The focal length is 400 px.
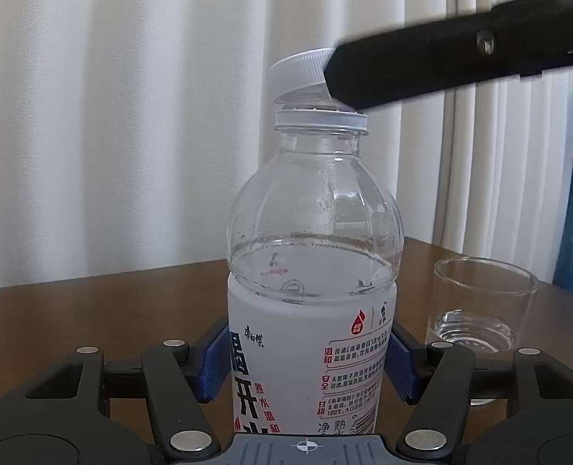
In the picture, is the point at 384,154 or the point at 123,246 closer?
the point at 123,246

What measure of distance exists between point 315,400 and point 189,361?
0.144 ft

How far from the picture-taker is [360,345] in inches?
4.62

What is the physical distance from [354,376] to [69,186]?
0.405 meters

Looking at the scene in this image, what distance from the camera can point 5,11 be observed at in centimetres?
29.1

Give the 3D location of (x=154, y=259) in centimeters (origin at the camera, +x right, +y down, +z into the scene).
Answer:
(-16.7, 3.3, 48.4)

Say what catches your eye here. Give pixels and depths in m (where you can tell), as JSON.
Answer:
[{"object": "clear glass", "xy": [482, 303]}, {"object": "white collar ring", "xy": [321, 119]}, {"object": "brown table", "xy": [43, 324], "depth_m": 0.310}, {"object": "white cap", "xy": [300, 73], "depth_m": 0.116}, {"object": "bottle", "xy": [312, 256], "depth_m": 0.112}]

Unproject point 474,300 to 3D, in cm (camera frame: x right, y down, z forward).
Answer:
(12.4, 4.5, 24.0)

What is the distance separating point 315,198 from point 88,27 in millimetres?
407

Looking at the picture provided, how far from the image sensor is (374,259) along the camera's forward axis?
115 mm

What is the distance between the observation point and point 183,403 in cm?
7.3

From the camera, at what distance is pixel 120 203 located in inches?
17.34

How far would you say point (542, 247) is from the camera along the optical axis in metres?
1.070

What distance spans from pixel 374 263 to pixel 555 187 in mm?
1233

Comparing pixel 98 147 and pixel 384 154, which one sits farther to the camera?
pixel 384 154

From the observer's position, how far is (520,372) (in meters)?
0.077

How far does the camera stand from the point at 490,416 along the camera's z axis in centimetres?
20.4

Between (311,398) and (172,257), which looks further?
(172,257)
